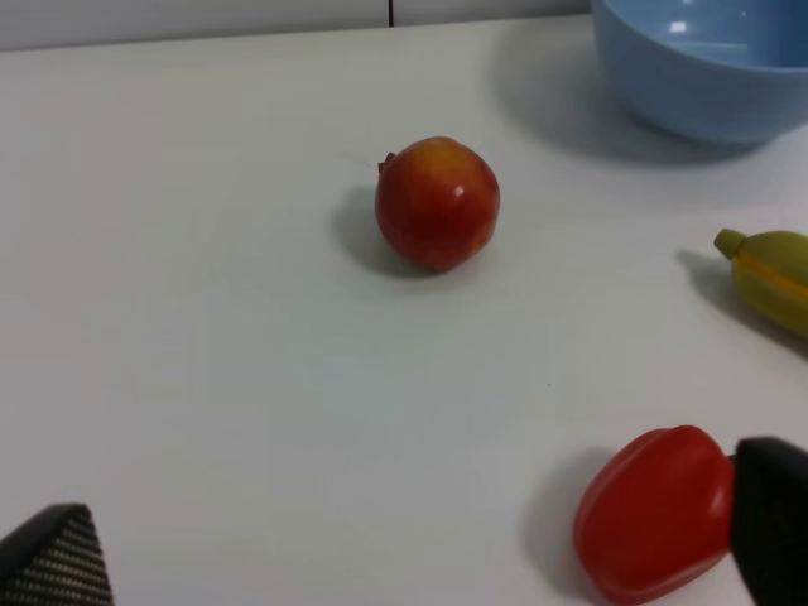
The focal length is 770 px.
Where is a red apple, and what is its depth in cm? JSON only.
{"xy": [438, 190], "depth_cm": 42.5}
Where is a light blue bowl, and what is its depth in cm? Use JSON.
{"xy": [713, 70], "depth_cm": 43.5}
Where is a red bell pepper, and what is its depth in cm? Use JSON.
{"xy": [654, 511], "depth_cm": 31.0}
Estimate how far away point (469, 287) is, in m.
0.456
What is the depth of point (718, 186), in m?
0.514
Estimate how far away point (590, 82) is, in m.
0.594
